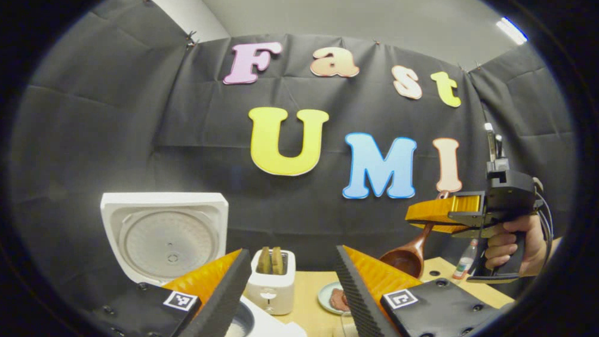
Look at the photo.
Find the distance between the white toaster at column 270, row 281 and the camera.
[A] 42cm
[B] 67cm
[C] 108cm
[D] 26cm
[A]
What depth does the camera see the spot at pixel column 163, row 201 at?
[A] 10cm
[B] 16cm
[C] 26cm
[C]
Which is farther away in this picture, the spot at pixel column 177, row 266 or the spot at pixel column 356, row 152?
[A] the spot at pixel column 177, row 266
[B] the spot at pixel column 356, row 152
[B]
